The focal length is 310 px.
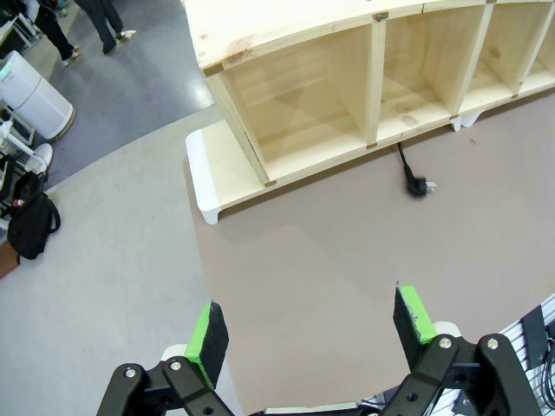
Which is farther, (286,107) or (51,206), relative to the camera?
(51,206)

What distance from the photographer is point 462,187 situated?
0.532 meters

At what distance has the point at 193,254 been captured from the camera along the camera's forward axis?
4.857 ft

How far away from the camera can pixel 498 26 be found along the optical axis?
44.5cm

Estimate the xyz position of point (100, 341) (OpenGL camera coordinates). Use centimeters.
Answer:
(-95.5, -69.1, -140.8)

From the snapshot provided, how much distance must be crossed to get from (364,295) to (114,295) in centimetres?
145.1

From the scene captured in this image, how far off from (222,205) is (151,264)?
113.2 centimetres

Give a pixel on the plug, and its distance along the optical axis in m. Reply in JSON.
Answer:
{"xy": [418, 184], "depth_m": 0.543}

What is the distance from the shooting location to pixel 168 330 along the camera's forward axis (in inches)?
53.74

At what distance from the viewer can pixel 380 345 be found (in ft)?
1.534

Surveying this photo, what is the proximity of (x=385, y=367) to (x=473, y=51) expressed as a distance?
51.9cm

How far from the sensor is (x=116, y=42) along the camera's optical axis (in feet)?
8.353

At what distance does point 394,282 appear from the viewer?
1.642 feet

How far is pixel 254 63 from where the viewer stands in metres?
0.517

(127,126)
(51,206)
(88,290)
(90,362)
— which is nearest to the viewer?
(90,362)

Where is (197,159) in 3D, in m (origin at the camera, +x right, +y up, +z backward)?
(-0.158, 0.106, -0.602)

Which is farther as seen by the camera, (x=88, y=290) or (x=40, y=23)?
(x=40, y=23)

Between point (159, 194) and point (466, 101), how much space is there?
1538 millimetres
